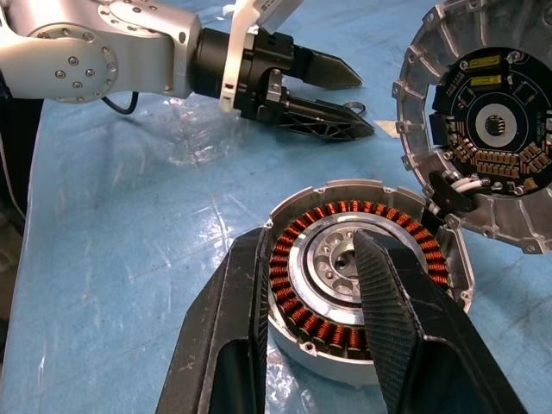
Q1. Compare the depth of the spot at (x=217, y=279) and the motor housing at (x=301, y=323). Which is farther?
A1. motor housing at (x=301, y=323)

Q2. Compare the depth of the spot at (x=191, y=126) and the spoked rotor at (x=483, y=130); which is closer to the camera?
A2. spoked rotor at (x=483, y=130)

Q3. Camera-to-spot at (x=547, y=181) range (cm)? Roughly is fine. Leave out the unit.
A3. 11

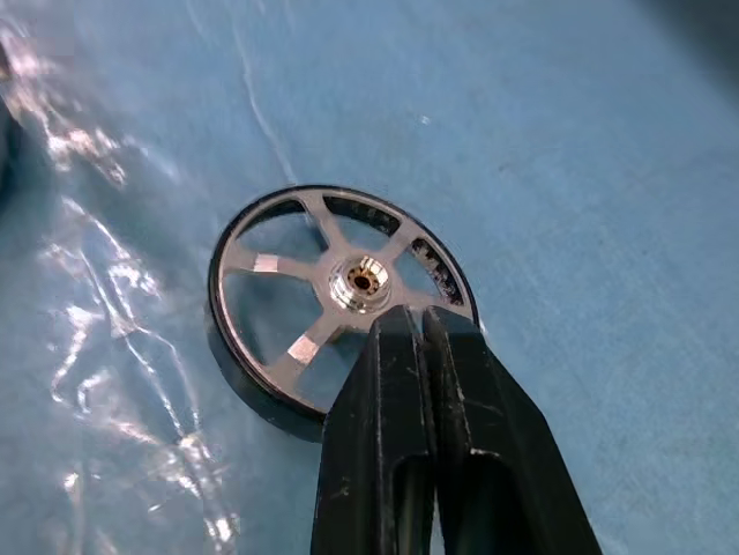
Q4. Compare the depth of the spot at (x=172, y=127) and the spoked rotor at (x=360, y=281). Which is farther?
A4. spot at (x=172, y=127)

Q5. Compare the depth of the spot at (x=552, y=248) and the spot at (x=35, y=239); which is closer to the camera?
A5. spot at (x=35, y=239)

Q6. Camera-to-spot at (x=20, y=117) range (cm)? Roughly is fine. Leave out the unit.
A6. 16

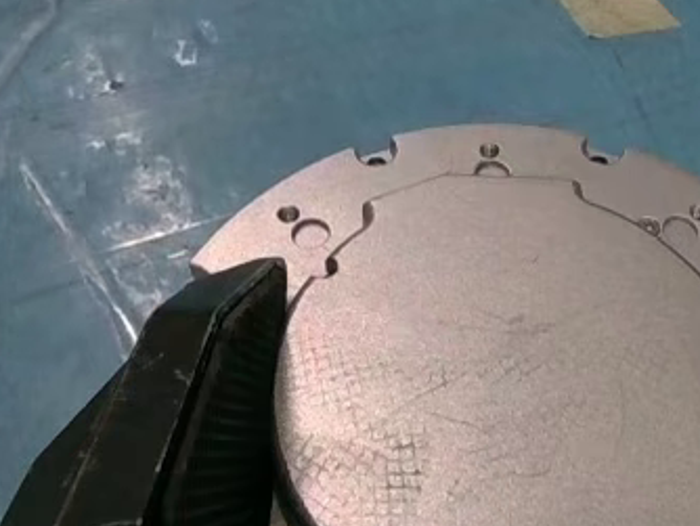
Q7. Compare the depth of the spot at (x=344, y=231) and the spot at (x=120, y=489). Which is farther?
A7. spot at (x=344, y=231)

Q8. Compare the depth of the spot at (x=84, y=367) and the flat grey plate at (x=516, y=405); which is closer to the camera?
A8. flat grey plate at (x=516, y=405)

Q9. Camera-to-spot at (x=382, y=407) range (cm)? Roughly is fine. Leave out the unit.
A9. 9

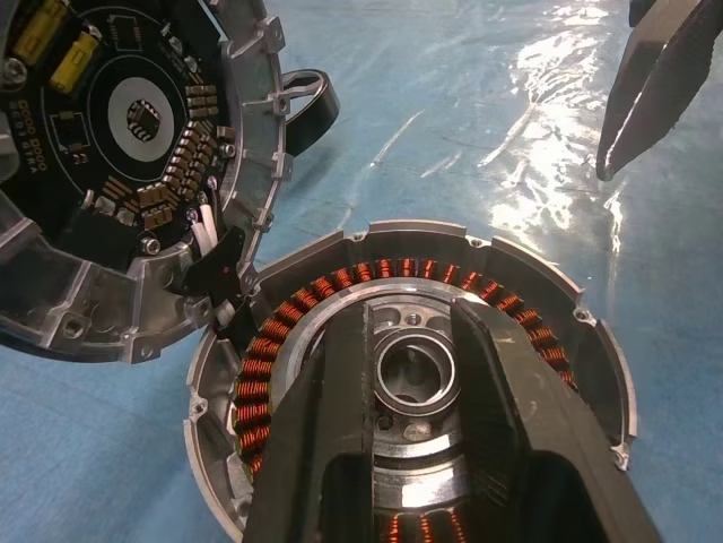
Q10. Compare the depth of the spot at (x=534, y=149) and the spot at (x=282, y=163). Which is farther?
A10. spot at (x=534, y=149)

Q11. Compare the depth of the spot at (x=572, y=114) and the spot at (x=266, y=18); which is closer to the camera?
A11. spot at (x=266, y=18)

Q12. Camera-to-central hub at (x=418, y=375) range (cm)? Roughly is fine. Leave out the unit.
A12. 10

